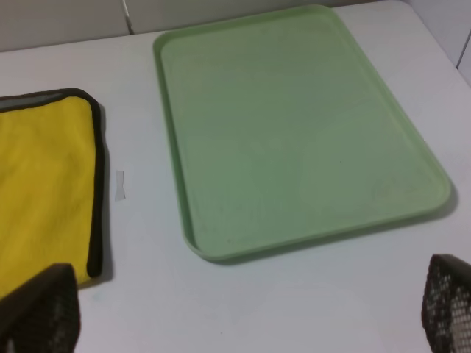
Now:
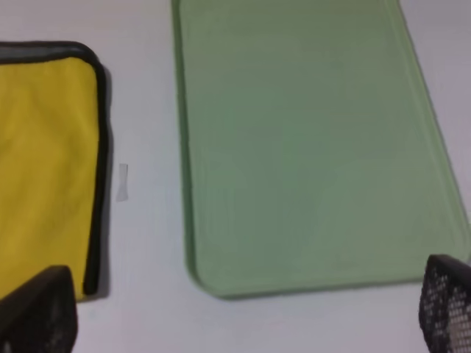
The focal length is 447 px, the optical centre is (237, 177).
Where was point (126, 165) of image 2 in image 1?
[122, 171]
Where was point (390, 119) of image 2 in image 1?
[354, 106]
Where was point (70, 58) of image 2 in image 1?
[67, 98]
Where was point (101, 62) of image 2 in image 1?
[95, 99]
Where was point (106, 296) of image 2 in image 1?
[110, 279]
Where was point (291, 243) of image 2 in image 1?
[283, 210]
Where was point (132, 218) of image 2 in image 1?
[131, 211]
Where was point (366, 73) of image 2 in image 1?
[325, 77]
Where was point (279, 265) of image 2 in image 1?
[274, 230]
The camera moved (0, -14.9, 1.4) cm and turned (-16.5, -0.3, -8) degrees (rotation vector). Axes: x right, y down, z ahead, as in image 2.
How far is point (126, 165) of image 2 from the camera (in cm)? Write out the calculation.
Same point in image 1: (122, 171)
Lens distortion: small
Corrected for the turn = (122, 171) rotated by (16.5, 0.3, 8) degrees = (130, 21)
Shift in y = 21 - 165 = -144 px
Pixels from centre = 21 - 177 = -156 px
Depth = (focal length · move down - pixels from centre · move ahead) / shift = (447 · (-14.9) - (-156) · 1.4) / (-144) = (-6660.3 - (-218.4)) / (-144) = -6441.9 / (-144) = 44.7 cm
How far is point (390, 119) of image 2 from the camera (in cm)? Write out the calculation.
Same point in image 1: (354, 106)
Lens distortion: small
Corrected for the turn = (354, 106) rotated by (16.5, 0.3, 8) degrees = (386, -17)
Shift in y = -17 - 119 = -136 px
Pixels from centre = -17 - 177 = -194 px
Depth = (focal length · move down - pixels from centre · move ahead) / shift = (447 · (-14.9) - (-194) · 1.4) / (-136) = (-6660.3 - (-271.6)) / (-136) = -6388.7 / (-136) = 47.0 cm
